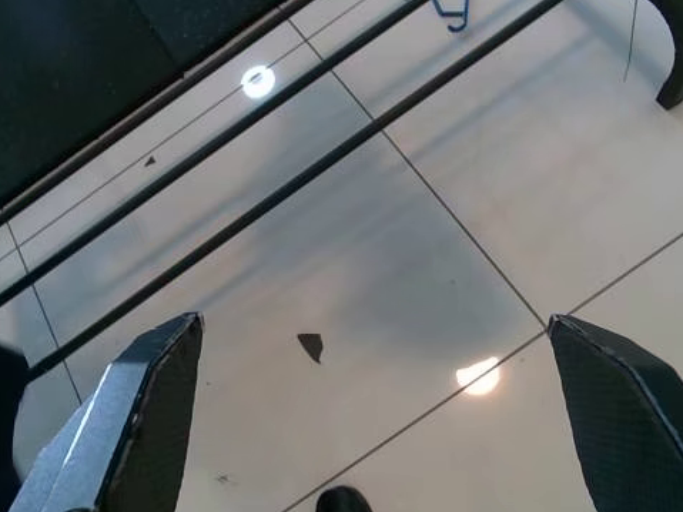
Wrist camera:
<question>Give me the range from the camera to the spot at column 485, row 217. Answer in centimeters.</question>
<answer>The spot at column 485, row 217 sits about 70 centimeters away.</answer>
<question>Using depth, how far is the spot at column 593, row 214 from the spot at column 66, row 439 in centimeters?</question>
<answer>~69 centimeters</answer>
<question>Quick one: depth of the spot at column 568, row 368 in centimeters?</question>
<answer>Approximately 11 centimeters.</answer>
<question>How far into the scene is the spot at column 478, row 9, counting from the camera in centimeters?</question>
<answer>Somewhere near 78 centimeters.</answer>
<question>For the log: distance between the spot at column 478, row 9 and the spot at column 568, row 368 in centimeters?</question>
<answer>About 78 centimeters.</answer>
